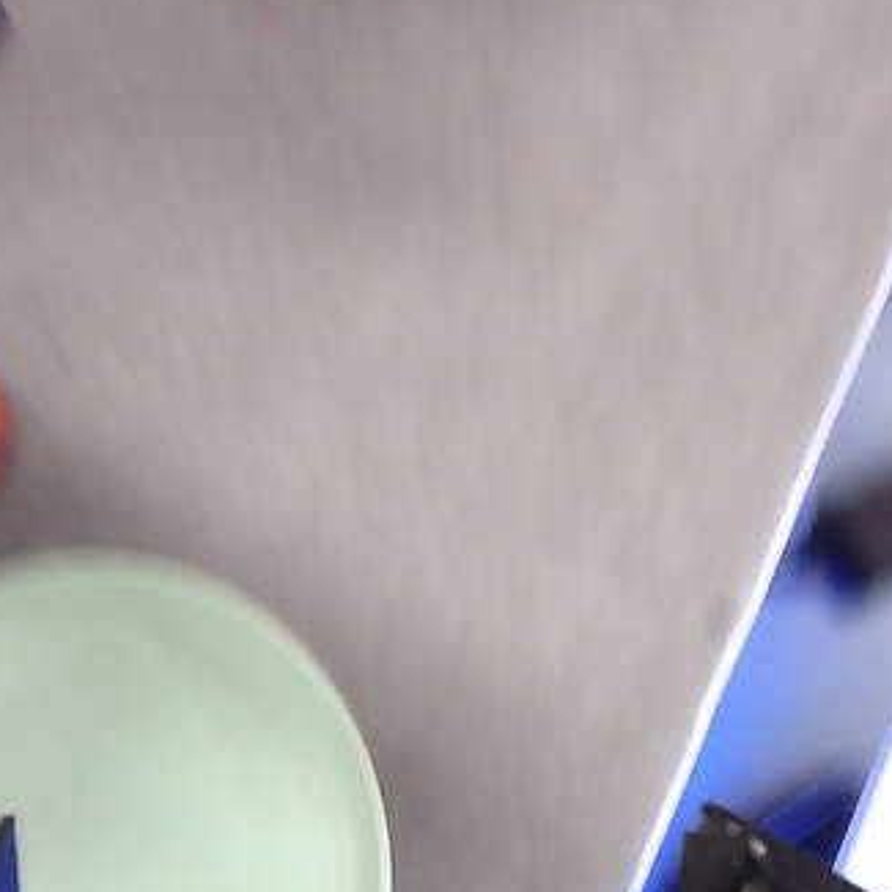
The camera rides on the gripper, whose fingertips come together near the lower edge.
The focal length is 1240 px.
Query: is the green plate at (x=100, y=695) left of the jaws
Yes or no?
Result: yes
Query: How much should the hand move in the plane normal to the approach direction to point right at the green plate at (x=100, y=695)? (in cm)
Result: 8.4 centimetres left; 10.1 centimetres down
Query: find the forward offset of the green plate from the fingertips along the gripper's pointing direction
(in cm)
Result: approx. 25.8 centimetres
